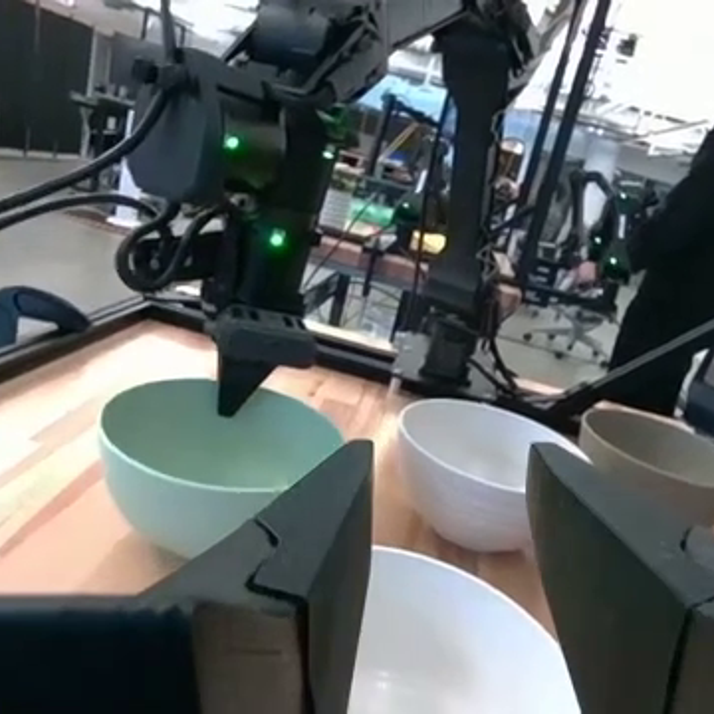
Seen from the wrist camera, the white bowl located at (484, 449) is offset from the fingertips by 57 mm right.
The forward distance from the fingertips along the gripper's pointing direction to the white bowl located at (484, 449) is 388 mm.
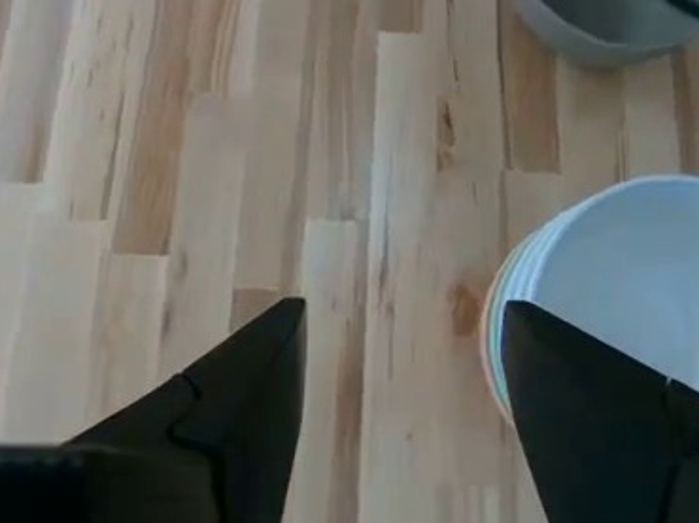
Seen from the wrist camera, the white bowl located at (667, 265) is offset from the fingertips by 159 mm right.
The forward distance from the fingertips along the gripper's pointing direction to the white bowl located at (667, 265) is 212 mm.
